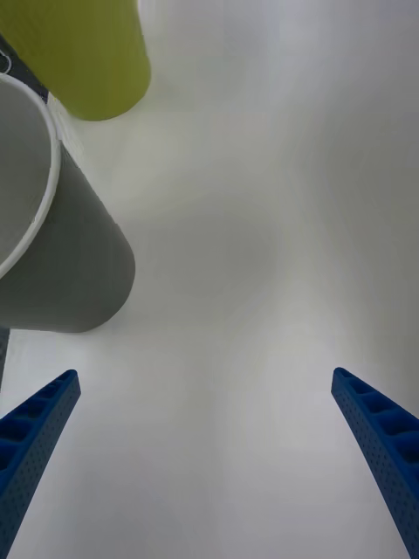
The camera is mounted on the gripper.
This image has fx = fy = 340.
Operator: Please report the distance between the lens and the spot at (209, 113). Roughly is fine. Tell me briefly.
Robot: Its depth is about 52 centimeters.
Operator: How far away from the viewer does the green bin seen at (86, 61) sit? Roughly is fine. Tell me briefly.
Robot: Close to 43 centimeters.
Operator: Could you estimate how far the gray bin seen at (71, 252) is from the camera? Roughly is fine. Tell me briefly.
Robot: I'd estimate 29 centimeters.
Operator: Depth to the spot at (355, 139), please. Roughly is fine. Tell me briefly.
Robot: The camera is 47 centimeters from the spot at (355, 139).
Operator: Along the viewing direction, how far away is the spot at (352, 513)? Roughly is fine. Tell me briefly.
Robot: 35 centimeters or so.
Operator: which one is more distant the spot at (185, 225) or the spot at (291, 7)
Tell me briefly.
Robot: It would be the spot at (291, 7).
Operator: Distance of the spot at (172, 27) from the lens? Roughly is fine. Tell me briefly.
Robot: Somewhere near 58 centimeters.
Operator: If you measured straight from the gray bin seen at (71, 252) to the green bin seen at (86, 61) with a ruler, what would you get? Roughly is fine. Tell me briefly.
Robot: About 29 centimeters.
